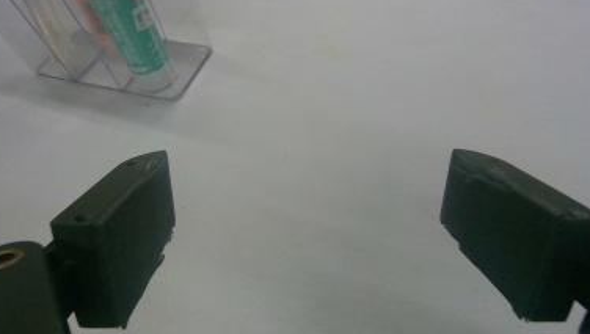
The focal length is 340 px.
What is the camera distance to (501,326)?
0.140 metres

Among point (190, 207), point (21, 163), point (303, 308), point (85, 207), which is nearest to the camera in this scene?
point (85, 207)

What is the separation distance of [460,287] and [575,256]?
89mm

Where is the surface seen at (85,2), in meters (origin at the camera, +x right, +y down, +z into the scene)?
(-0.108, -0.085, 0.171)

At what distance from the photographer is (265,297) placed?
0.496 feet

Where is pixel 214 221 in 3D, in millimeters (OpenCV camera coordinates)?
(-42, 28, 174)

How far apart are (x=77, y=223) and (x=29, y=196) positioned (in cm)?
16.8

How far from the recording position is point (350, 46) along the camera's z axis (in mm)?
244

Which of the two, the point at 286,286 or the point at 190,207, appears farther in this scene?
the point at 190,207

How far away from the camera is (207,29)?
0.878 feet

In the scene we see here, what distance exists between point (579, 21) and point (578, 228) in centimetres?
25.2

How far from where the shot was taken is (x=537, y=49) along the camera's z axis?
0.229 meters

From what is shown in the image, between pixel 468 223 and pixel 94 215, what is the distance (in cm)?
8.6

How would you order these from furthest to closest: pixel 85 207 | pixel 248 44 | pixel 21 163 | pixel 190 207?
pixel 248 44 → pixel 21 163 → pixel 190 207 → pixel 85 207

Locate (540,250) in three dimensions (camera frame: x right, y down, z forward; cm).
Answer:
(5.0, 1.7, 7.0)

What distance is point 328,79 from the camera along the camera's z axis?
0.226m

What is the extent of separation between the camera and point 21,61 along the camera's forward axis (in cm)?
26.0

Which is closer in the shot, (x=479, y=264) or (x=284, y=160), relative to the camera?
(x=479, y=264)

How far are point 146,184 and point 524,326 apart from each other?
0.503ft

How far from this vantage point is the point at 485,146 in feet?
0.619

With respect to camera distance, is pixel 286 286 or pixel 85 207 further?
pixel 286 286

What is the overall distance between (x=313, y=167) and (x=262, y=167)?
28 millimetres

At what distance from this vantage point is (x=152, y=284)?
0.515 ft
